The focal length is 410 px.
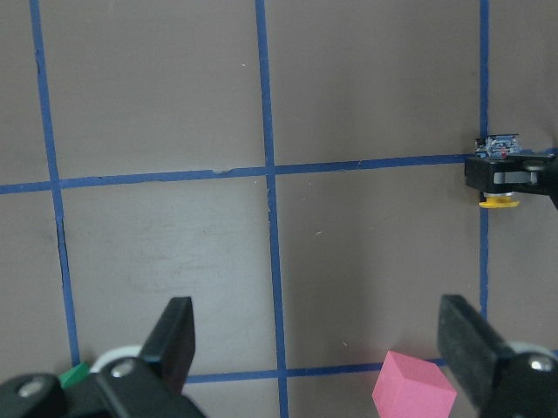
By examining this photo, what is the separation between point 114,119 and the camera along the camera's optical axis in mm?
441

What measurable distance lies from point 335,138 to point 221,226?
15.9cm

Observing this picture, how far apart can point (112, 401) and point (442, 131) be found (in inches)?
17.13

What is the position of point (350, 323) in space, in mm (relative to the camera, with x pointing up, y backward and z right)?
(-134, -472, 74)

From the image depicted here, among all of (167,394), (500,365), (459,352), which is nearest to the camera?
(167,394)

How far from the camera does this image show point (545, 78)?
0.443 m

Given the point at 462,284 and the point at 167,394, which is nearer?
the point at 167,394

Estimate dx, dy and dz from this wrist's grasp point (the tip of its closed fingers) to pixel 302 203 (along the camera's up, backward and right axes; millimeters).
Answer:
(43, -296, 7)

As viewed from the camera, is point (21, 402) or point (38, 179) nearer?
point (21, 402)

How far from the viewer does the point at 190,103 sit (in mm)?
440

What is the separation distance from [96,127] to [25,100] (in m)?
0.080

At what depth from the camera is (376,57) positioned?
1.435 ft

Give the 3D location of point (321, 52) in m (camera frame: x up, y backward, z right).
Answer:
(0.166, -0.436, 0.038)

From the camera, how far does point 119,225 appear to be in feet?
1.492

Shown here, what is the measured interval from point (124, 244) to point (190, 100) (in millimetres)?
176

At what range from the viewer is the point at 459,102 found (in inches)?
17.51

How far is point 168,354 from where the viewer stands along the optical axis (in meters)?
0.115

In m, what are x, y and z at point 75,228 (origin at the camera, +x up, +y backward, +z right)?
(-0.023, -0.454, -0.235)

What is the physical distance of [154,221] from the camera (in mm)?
455

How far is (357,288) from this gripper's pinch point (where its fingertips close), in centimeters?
32.1

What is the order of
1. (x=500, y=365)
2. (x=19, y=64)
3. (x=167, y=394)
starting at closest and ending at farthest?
(x=167, y=394) < (x=500, y=365) < (x=19, y=64)

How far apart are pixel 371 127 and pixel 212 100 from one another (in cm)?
17.6

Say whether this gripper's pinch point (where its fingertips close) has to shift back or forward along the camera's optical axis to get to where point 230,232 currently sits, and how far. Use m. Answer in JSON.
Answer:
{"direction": "forward", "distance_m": 0.298}

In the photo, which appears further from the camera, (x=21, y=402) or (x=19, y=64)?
(x=19, y=64)

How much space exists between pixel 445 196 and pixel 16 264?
0.488 metres

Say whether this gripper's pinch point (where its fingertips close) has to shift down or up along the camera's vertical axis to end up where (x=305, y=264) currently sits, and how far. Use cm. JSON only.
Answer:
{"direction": "down", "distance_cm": 2.6}

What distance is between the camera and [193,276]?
18.23 inches
